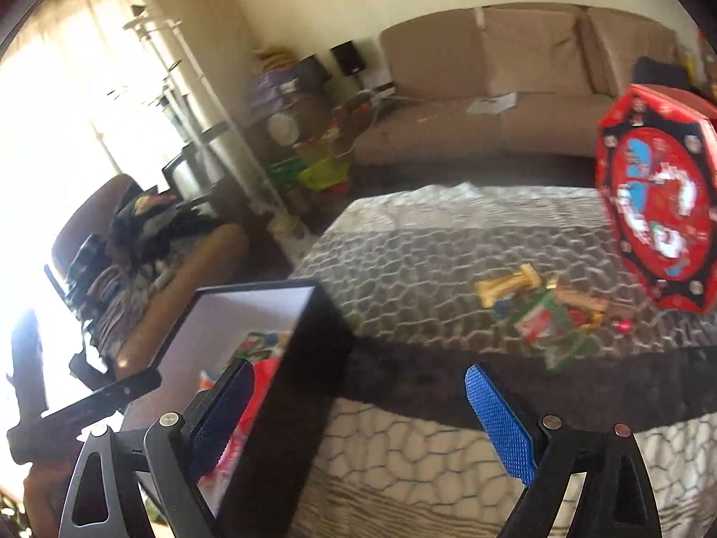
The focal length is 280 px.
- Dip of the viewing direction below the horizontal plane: 37 degrees
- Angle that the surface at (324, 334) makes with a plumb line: 1 degree
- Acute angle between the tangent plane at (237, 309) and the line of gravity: 3 degrees
